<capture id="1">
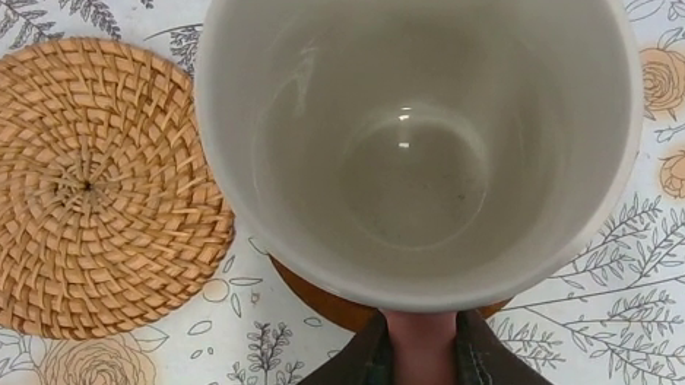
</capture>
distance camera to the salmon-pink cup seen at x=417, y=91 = 14.6cm
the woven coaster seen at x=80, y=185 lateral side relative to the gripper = Left
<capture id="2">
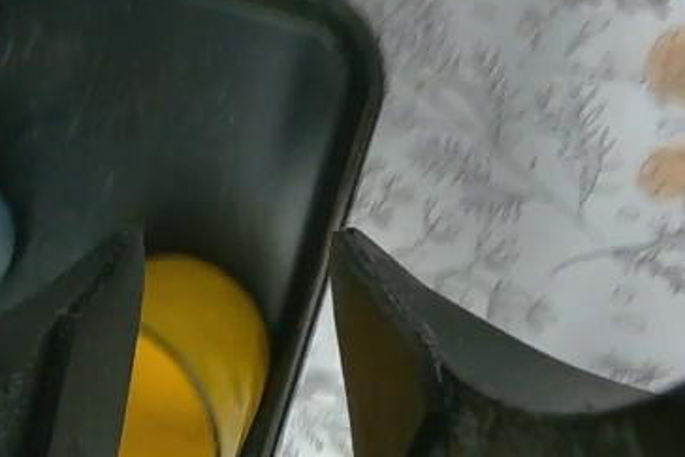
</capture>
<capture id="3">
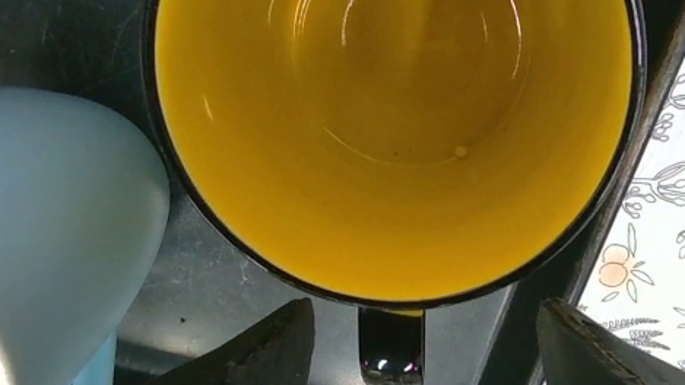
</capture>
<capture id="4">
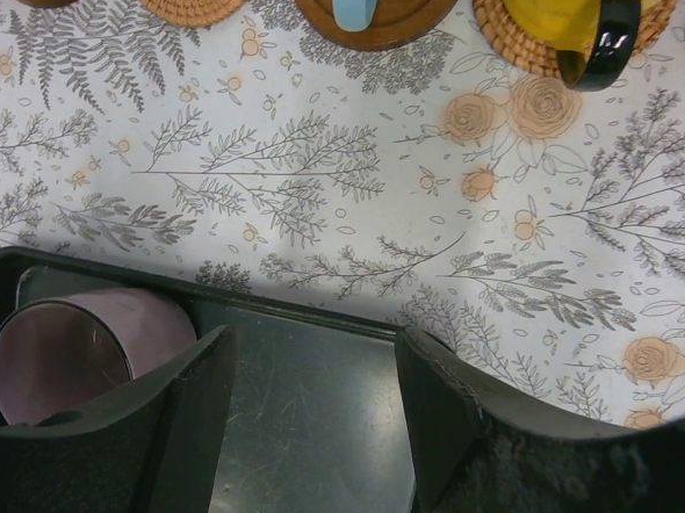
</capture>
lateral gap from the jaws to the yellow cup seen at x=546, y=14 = Right 11.0cm
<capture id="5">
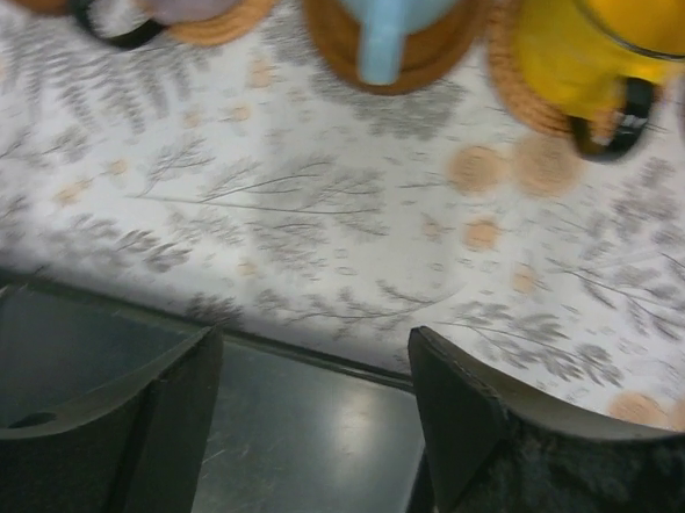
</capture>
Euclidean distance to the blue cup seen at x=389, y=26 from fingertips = 11.9cm
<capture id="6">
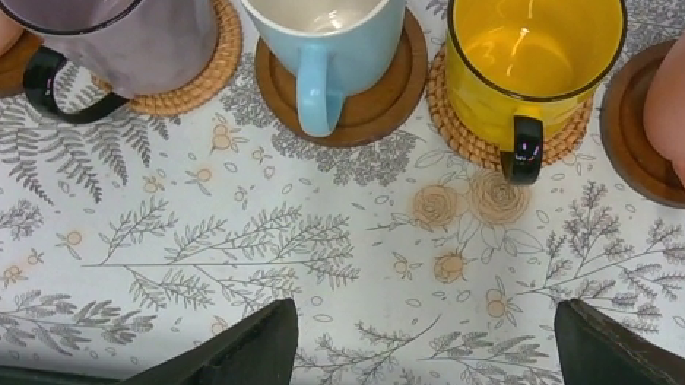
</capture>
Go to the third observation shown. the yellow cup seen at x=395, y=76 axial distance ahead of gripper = 6.8cm
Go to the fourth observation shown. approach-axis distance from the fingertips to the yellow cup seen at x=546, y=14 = 15.5cm
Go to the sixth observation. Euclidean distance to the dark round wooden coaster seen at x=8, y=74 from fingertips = 35.5cm
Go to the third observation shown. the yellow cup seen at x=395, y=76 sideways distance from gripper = Left 1.0cm
